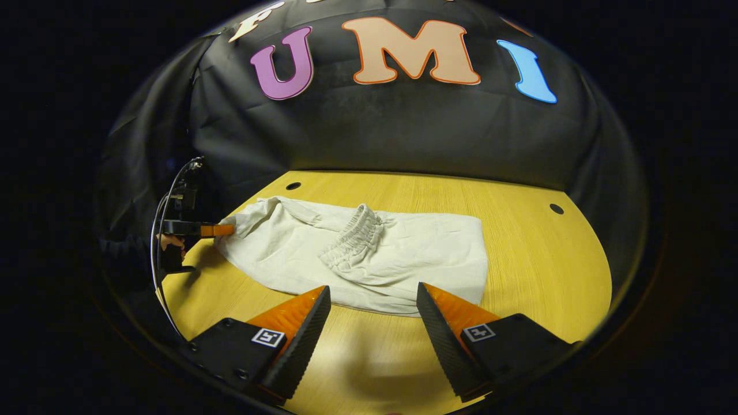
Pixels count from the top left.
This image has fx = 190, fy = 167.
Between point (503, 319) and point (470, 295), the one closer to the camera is point (503, 319).
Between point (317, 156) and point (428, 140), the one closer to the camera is point (428, 140).
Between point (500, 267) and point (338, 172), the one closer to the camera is point (500, 267).
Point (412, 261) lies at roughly 264 mm from the camera.
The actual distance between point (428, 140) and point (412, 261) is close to 401 mm.
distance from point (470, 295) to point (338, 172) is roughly 597 mm
